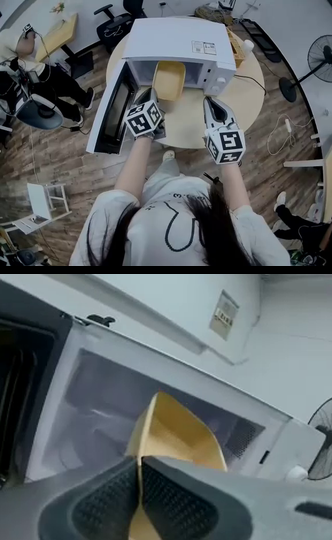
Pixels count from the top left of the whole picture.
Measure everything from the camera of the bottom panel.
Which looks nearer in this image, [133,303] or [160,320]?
[133,303]

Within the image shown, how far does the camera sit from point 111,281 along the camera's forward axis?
1.251m

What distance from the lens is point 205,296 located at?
188.1 centimetres

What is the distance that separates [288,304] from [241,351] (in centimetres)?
106.1

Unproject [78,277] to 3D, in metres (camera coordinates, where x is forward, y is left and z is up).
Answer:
(1.158, 0.770, 1.162)

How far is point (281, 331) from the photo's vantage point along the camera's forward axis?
2.228m

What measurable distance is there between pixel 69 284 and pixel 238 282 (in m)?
2.285

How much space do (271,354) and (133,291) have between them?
83.22 inches

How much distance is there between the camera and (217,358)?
8.382 ft

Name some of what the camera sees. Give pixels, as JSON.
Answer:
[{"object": "container", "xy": [185, 440]}]

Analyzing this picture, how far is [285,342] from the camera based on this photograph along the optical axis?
7.180 feet

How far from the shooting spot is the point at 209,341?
2240mm

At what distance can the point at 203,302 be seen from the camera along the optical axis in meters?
1.914

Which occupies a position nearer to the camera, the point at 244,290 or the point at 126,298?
the point at 126,298

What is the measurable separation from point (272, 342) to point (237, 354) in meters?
0.579

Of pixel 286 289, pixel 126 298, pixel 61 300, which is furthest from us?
pixel 286 289

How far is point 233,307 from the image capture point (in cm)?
223.0

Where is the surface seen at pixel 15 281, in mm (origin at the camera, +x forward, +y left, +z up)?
(879, 1257, 1020)
